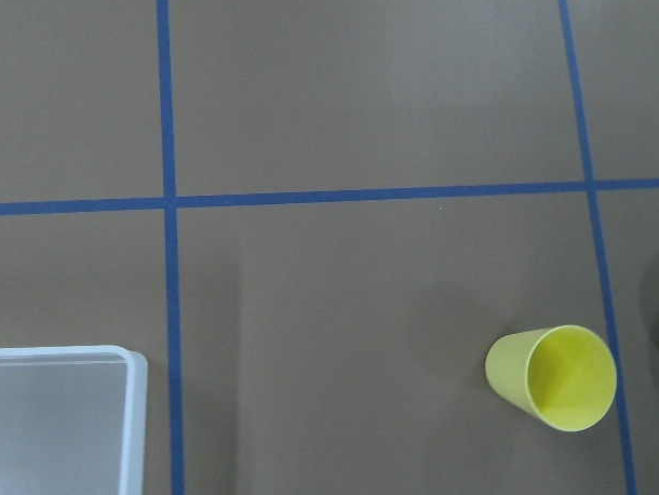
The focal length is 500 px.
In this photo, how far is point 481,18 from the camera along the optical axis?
19.75 inches

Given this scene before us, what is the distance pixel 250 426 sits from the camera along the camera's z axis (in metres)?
0.41

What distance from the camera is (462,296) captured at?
0.46 m

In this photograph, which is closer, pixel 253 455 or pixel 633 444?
pixel 253 455

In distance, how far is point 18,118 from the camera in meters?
0.41

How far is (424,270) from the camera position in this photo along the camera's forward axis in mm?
456

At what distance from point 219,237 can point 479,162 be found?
25.3 cm

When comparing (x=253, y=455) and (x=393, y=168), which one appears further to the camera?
(x=393, y=168)

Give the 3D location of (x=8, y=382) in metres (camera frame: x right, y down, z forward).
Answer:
(-0.248, 0.104, 0.383)

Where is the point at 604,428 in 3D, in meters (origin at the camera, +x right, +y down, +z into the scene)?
(0.256, 0.169, 0.467)

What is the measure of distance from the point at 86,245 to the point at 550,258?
1.365 feet

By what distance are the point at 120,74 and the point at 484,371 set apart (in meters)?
0.41

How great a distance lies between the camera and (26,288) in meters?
0.40

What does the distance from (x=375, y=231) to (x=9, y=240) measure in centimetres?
30.3

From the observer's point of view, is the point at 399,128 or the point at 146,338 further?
the point at 399,128

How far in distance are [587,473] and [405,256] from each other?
25.9 cm

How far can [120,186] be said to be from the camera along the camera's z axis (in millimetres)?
420

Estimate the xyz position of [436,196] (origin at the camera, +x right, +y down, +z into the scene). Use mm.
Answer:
(100, -48, 469)

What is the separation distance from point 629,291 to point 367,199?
27.5 centimetres

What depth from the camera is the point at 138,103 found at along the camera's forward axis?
0.43 meters

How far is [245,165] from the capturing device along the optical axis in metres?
0.44
